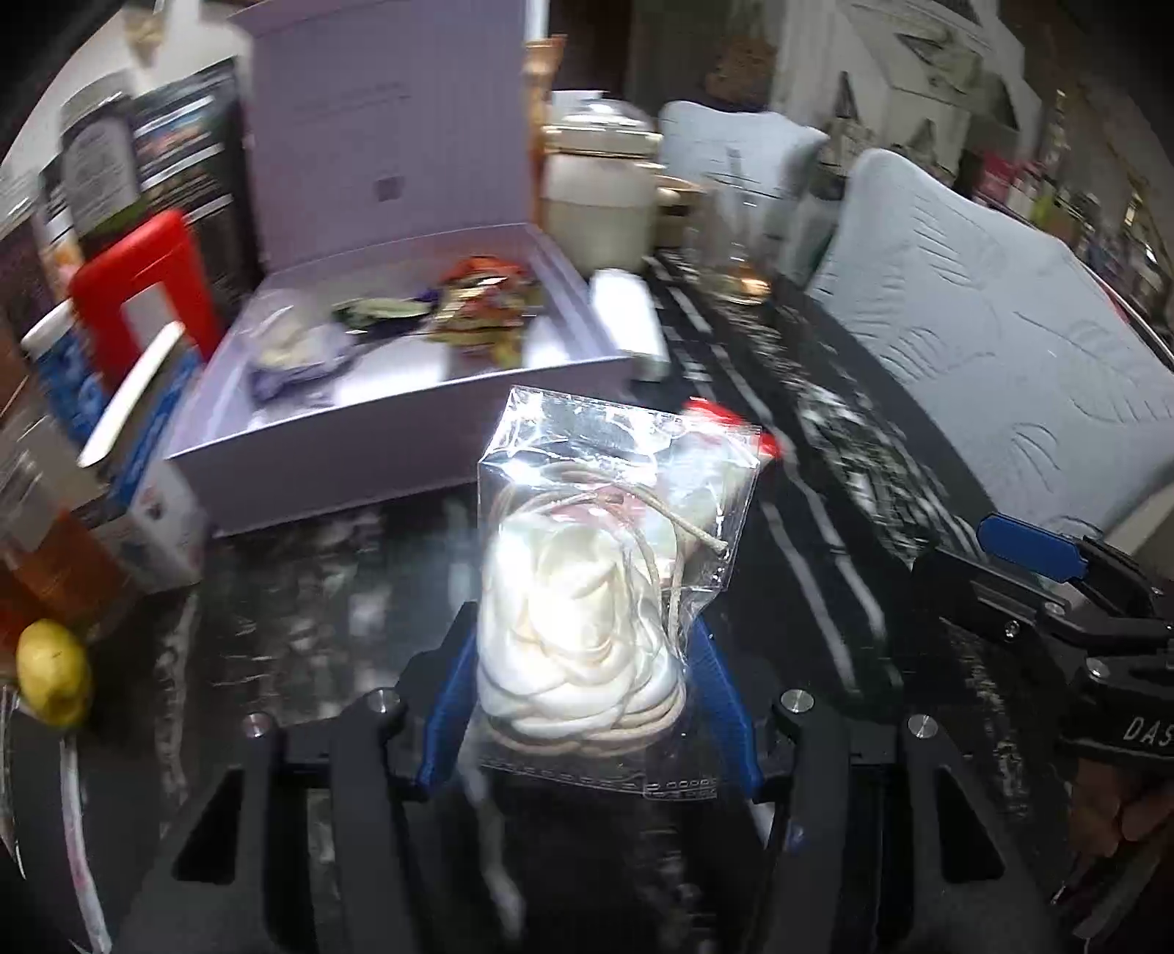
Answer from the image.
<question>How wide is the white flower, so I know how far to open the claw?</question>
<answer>Roughly 4cm.</answer>
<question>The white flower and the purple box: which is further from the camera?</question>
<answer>Looks like the purple box.</answer>
